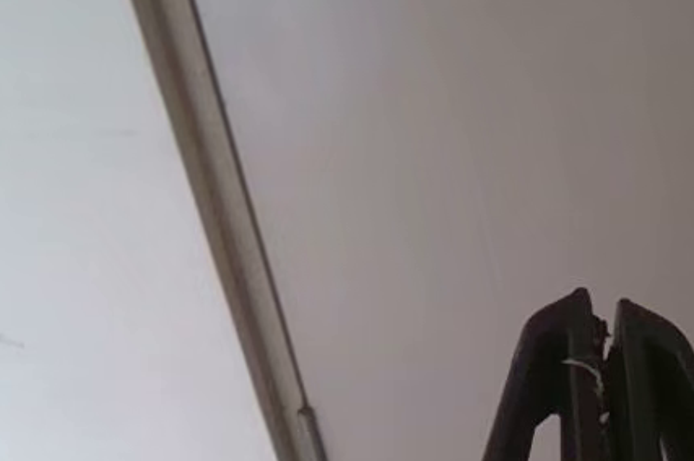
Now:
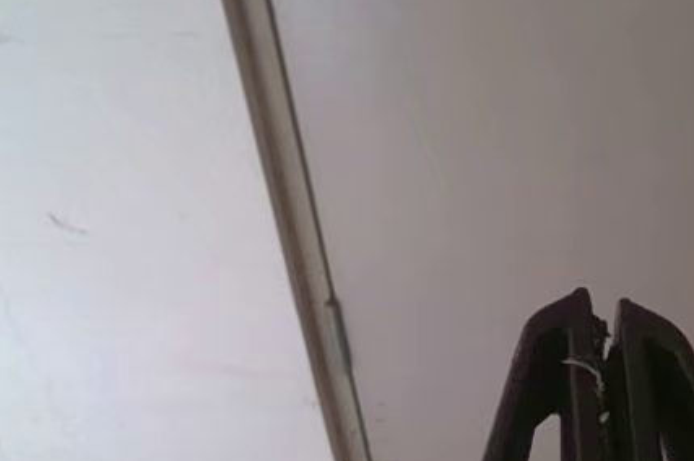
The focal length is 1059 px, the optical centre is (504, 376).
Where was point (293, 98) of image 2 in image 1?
[251, 197]
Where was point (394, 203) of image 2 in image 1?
[371, 307]
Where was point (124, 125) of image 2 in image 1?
[59, 232]
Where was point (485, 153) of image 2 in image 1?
[472, 253]
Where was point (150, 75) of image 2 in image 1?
[85, 178]
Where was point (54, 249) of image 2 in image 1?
out of view
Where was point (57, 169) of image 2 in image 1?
out of view
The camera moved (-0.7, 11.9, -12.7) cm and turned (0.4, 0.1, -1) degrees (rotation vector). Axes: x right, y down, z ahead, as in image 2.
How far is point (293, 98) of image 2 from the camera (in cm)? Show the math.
Same point in image 1: (251, 197)
Lens distortion: small
With the camera's turn undone = (251, 197) rotated by (-0.4, -0.1, 1) degrees = (252, 200)
Parallax in y = 200 - 98 = 102 px
Pixels from centre = 200 - 376 = -176 px
Depth = (focal length * move down - pixels from centre * move ahead) / parallax = (1059 * 11.9 - (-176) * (-12.7)) / 102 = (12602.1 - 2235.2) / 102 = 10366.9 / 102 = 101.6 cm
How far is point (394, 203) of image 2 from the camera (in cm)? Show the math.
Same point in image 1: (371, 307)
Lens distortion: small
With the camera's turn undone = (371, 307) rotated by (-0.4, -0.1, 1) degrees = (370, 312)
Parallax in y = 312 - 203 = 109 px
Pixels from centre = 312 - 376 = -64 px
Depth = (focal length * move down - pixels from centre * move ahead) / parallax = (1059 * 11.9 - (-64) * (-12.7)) / 109 = (12602.1 - 812.8) / 109 = 11789.3 / 109 = 108.2 cm
